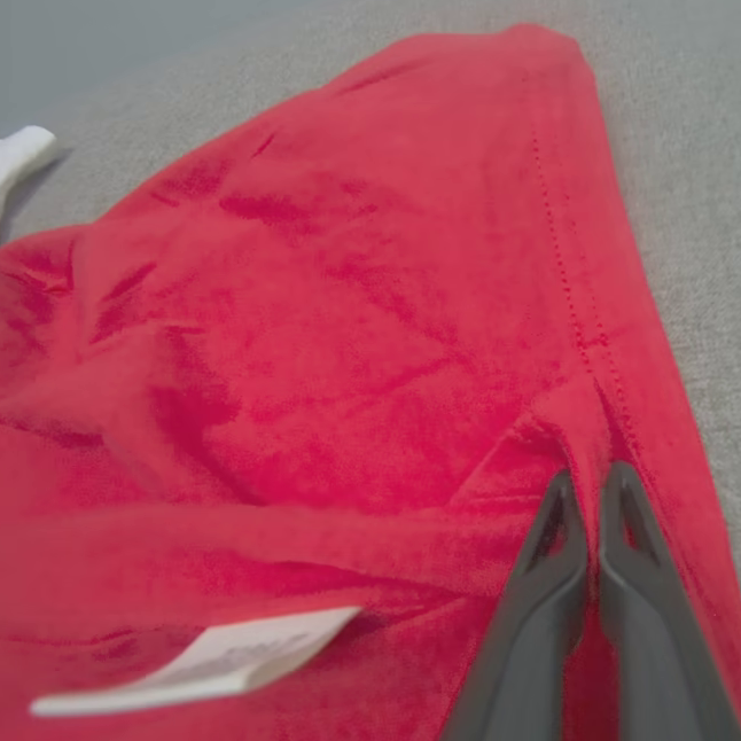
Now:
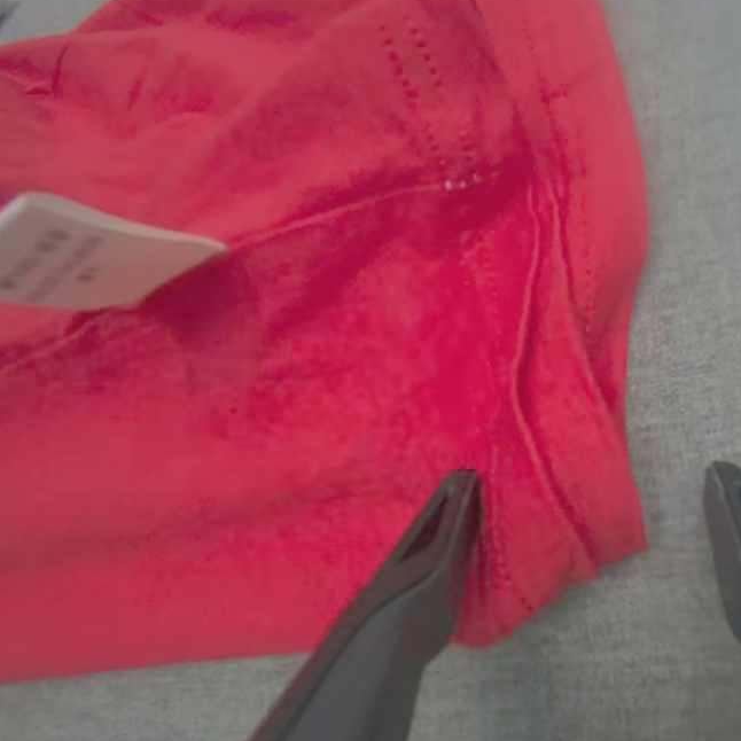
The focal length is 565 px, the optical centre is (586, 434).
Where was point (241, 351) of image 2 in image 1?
out of view
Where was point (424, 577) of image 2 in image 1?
on the gripper
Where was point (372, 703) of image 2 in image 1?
on the gripper
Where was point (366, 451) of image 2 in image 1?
out of view
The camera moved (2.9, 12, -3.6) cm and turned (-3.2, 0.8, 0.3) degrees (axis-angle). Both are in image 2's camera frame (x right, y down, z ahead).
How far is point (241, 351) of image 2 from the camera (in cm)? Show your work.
Same point in image 1: out of view, so can't triangulate
Depth ~ 12.2 cm
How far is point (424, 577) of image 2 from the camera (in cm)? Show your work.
Same point in image 1: it moves with the camera, so can't triangulate
Depth ~ 8.2 cm
